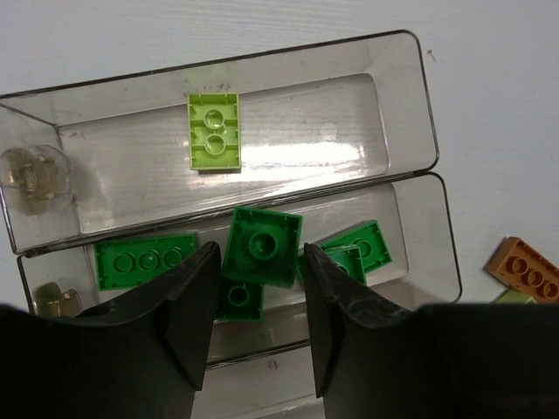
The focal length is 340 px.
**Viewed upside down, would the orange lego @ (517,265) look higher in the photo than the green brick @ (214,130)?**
yes

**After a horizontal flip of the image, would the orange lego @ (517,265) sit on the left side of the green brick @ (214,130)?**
yes

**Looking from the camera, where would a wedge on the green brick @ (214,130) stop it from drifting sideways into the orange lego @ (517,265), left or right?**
right

